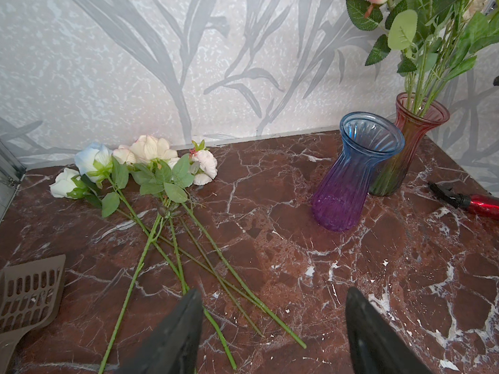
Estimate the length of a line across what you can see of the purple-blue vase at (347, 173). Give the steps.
Physical size ≈ 23.0 cm
Opposite edges: (318, 222), (382, 117)
Size in pixels = √((382 - 318)² + (222 - 117)²) = 123 px
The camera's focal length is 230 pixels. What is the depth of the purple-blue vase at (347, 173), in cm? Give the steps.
Distance = focal length × physical size / size in pixels = 230 × 23.0 / 123 = 43.0 cm
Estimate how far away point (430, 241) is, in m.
0.50
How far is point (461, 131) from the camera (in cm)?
73.1
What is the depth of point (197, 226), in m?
0.47
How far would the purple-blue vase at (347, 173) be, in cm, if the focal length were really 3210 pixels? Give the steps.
Distance = focal length × physical size / size in pixels = 3210 × 23.0 / 123 = 600.2 cm
